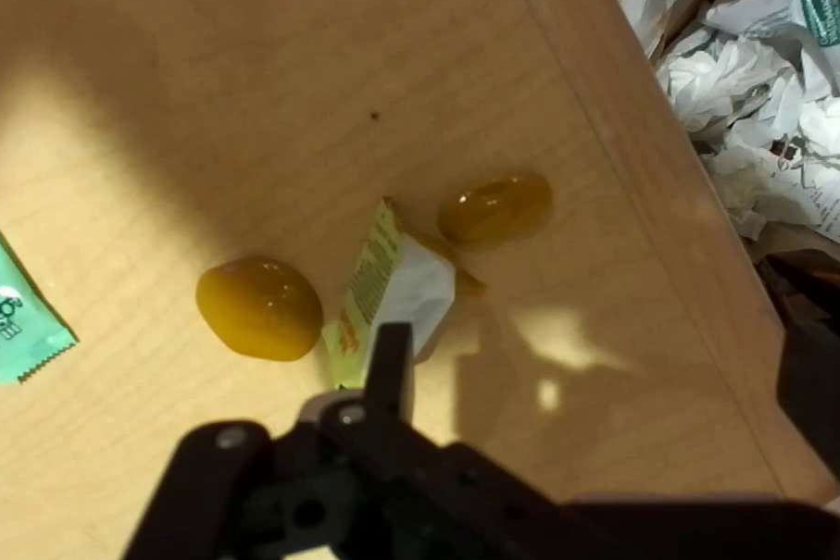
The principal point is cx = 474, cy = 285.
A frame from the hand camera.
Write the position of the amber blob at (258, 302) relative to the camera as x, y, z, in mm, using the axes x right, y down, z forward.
-78, 7, 244
